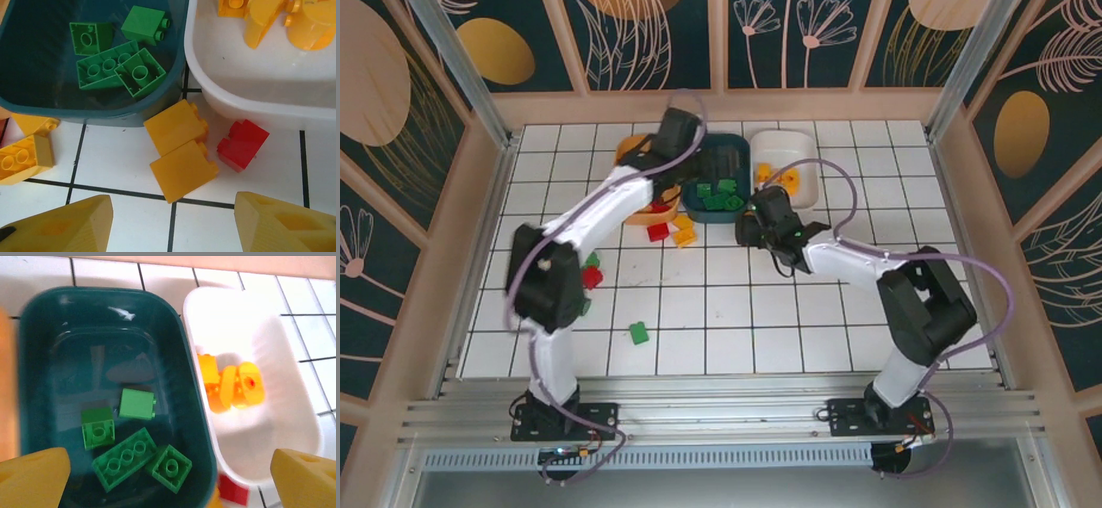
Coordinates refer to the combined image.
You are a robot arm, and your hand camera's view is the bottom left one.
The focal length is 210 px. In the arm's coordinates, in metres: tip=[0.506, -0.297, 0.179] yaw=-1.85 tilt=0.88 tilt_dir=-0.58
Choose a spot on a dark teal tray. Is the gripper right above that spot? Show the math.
Dark teal tray: pixel (78, 356)
Going straight down, the gripper lands at: (123, 460)
Error right in the image ≈ -0.061 m
Error up in the image ≈ 0.120 m
Image right, in the arm's axes = (cos(yaw), sin(yaw)) = (cos(-1.85), sin(-1.85)) = (-0.276, -0.961)
Image up, in the arm's axes = (-sin(yaw), cos(yaw)) = (0.961, -0.276)
Move = error right × image right + error up × image up = -0.061 × (-0.276, -0.961) + 0.120 × (0.961, -0.276) = (0.132, 0.026) m
Goal = tip + move = (0.506, -0.297) + (0.132, 0.026) = (0.638, -0.271) m
Distance to move = √(0.132² + 0.026²) = 0.135 m
Lined up (within 0.02 m)? 0.135 ≥ 0.02, so no
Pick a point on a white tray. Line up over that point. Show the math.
White tray: pixel (241, 324)
Going straight down, the gripper lands at: (123, 460)
Error right in the image ≈ 0.176 m
Error up in the image ≈ 0.212 m
Image right, in the arm's axes = (cos(yaw), sin(yaw)) = (cos(-1.85), sin(-1.85)) = (-0.276, -0.961)
Image up, in the arm's axes = (-sin(yaw), cos(yaw)) = (0.961, -0.276)
Move = error right × image right + error up × image up = 0.176 × (-0.276, -0.961) + 0.212 × (0.961, -0.276) = (0.155, -0.228) m
Goal = tip + move = (0.506, -0.297) + (0.155, -0.228) = (0.661, -0.525) m
Distance to move = √(0.155² + (-0.228)²) = 0.276 m
Lined up before moving (within 0.02 m)? 0.276 ≥ 0.02, so no
